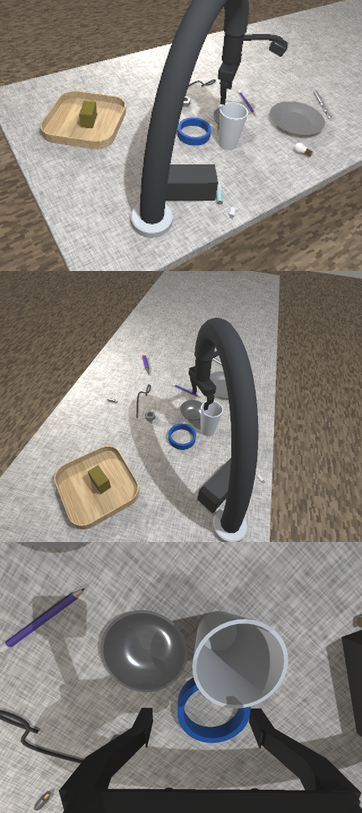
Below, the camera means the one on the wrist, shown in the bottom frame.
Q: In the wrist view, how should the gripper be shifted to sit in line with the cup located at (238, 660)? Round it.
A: 0.04 m to the right / 0.01 m up.
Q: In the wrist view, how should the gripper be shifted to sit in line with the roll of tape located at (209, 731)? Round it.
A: 0.02 m to the right / 0.11 m down.
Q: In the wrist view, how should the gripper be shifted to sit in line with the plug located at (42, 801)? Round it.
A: 0.23 m to the left / 0.23 m down.
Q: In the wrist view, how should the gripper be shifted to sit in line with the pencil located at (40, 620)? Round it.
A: 0.17 m to the left / 0.04 m up.
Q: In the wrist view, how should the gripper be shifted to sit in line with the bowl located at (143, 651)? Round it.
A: 0.06 m to the left / 0.00 m up.
